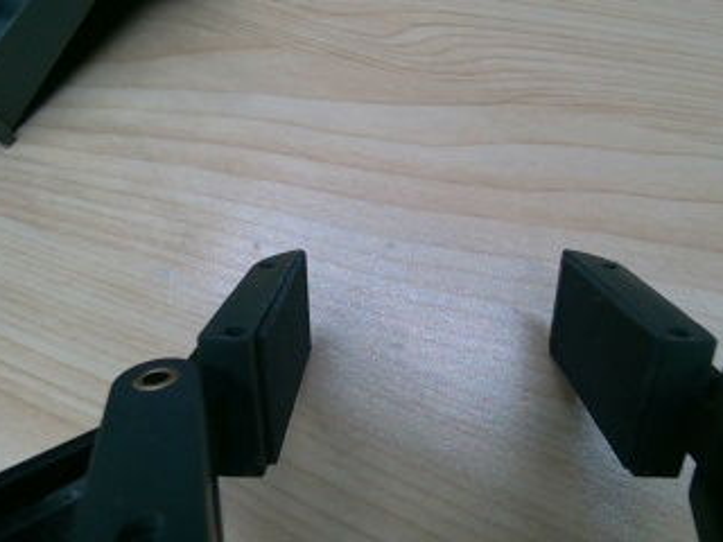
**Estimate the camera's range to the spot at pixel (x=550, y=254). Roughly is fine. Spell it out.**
twelve centimetres

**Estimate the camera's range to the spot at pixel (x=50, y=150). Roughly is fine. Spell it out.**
fifteen centimetres

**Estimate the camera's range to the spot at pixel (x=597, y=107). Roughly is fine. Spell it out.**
fourteen centimetres

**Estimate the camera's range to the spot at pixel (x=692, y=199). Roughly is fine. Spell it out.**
twelve centimetres

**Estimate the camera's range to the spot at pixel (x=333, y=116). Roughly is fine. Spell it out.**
fifteen centimetres

